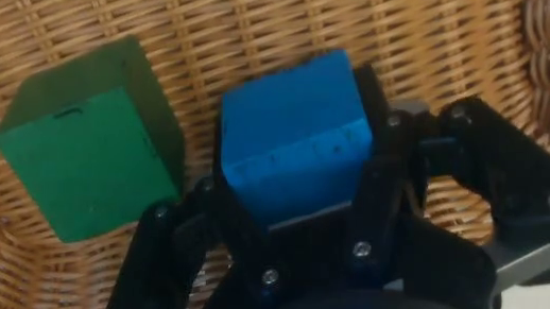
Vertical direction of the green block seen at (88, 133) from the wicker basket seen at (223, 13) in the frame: down
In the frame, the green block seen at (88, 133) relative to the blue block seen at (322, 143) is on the left.
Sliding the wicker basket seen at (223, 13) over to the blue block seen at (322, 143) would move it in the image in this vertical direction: down.
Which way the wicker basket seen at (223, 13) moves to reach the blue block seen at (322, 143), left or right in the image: right.
